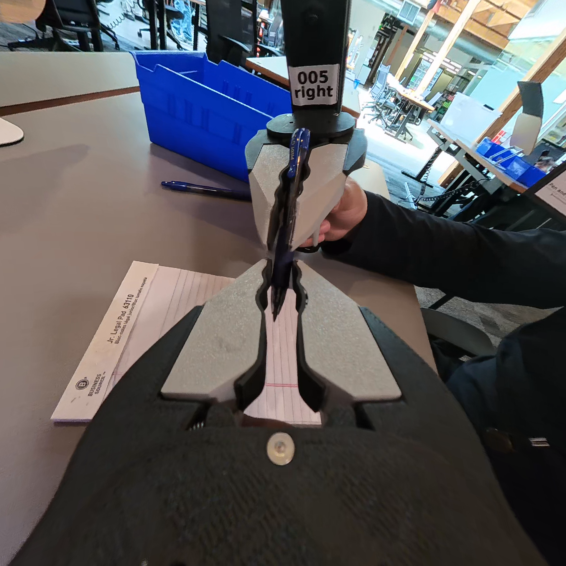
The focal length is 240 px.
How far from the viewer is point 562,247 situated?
0.313 metres

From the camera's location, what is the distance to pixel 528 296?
1.104 ft

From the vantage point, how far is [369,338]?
8.1 centimetres

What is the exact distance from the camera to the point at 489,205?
1.925m

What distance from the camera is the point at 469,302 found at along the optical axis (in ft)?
6.255

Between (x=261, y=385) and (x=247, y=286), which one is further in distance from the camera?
(x=247, y=286)

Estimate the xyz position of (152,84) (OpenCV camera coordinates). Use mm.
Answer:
(-166, -254, 303)

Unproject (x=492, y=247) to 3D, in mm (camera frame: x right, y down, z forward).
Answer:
(290, -49, 330)

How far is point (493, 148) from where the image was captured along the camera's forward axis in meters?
2.036

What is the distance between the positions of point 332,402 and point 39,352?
19.0cm

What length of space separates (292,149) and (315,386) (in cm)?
14.8

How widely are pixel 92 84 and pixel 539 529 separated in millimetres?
909

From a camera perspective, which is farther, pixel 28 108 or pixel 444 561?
pixel 28 108

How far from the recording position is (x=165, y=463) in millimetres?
47

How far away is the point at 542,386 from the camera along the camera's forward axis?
0.995 feet

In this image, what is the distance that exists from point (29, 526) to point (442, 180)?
494.8cm

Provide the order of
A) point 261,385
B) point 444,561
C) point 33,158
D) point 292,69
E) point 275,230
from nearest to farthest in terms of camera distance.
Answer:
1. point 444,561
2. point 261,385
3. point 275,230
4. point 292,69
5. point 33,158
